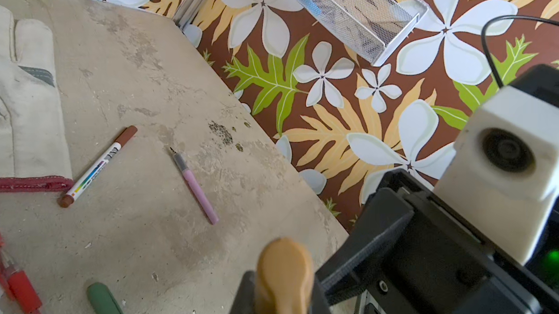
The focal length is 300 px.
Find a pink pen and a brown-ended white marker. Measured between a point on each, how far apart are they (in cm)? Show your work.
Pink pen: pixel (177, 156), depth ≈ 42.9 cm
Brown-ended white marker: pixel (81, 184), depth ≈ 30.0 cm
Offset in the image plane ≈ 5.3 cm
Depth offset = 42.9 - 30.0 = 12.9 cm
Distance = sqrt(offset in the image plane^2 + depth offset^2) = sqrt(5.3^2 + 12.9^2) = 13.9 cm
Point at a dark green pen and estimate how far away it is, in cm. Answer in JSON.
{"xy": [102, 299], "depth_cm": 24.8}
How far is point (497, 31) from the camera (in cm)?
57.0
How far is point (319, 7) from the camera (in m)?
0.607
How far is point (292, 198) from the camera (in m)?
0.590
